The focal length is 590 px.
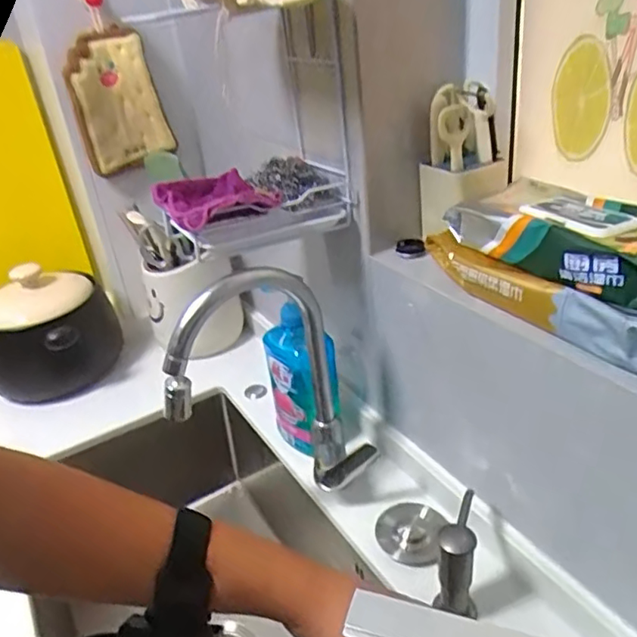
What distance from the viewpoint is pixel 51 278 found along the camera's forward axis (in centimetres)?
104.4

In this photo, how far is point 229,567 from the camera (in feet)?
1.296

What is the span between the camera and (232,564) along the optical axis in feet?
1.296

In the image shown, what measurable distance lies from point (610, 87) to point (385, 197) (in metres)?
0.296

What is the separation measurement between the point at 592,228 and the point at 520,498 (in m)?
0.351

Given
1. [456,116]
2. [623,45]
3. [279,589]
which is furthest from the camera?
[456,116]

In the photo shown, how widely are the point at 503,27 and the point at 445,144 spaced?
12.7 cm

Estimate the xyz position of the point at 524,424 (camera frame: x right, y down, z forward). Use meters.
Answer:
(0.221, 0.113, 0.635)

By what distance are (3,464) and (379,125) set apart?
1.892 ft

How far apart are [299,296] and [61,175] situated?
2.348 feet

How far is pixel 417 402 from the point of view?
77.9 centimetres

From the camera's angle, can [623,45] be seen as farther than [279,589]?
Yes

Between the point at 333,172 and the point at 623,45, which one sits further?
the point at 333,172

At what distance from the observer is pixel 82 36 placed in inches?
35.33

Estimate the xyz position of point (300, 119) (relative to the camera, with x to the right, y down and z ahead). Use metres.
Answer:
(-0.022, -0.250, 0.732)

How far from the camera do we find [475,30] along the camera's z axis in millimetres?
632

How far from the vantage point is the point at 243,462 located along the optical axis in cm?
108.0

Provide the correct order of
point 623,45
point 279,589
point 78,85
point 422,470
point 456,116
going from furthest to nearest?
1. point 78,85
2. point 422,470
3. point 456,116
4. point 623,45
5. point 279,589

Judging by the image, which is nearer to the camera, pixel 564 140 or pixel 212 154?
pixel 564 140

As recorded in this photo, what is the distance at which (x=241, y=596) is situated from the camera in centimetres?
40.2

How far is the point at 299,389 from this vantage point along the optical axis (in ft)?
2.587

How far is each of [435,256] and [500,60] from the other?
0.221 m

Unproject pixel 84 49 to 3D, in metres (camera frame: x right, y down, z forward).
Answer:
(-0.365, -0.419, 0.903)
